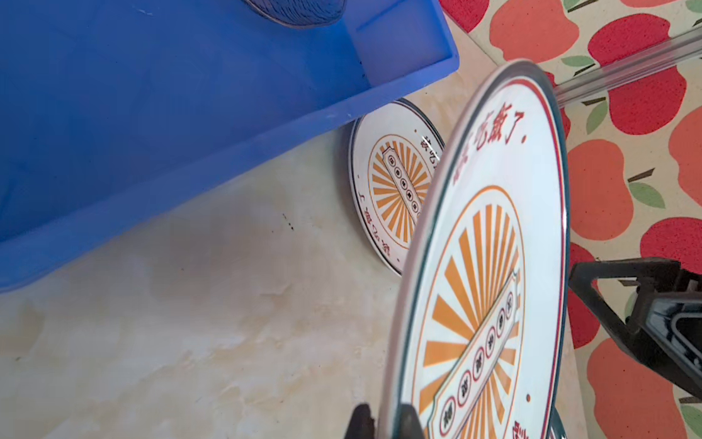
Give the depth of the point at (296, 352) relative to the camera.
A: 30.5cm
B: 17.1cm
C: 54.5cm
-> A: 30.5cm
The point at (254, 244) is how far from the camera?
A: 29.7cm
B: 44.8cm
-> A: 29.7cm
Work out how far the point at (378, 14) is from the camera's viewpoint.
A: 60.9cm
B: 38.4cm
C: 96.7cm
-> B: 38.4cm
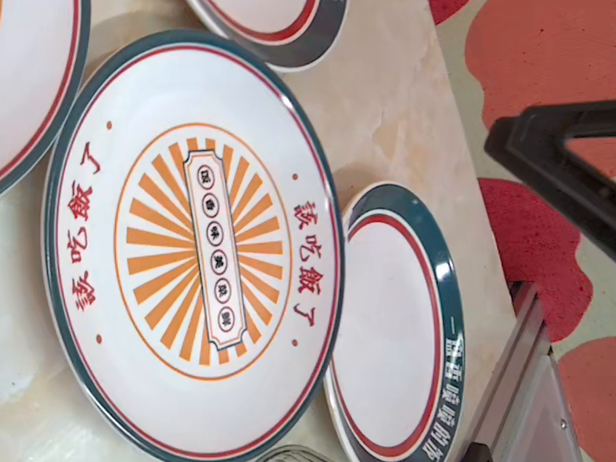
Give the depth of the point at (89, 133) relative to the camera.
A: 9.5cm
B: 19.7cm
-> B: 19.7cm
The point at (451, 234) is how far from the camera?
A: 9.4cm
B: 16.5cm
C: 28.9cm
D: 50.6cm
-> D: 50.6cm
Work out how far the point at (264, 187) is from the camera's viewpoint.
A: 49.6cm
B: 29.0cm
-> B: 29.0cm
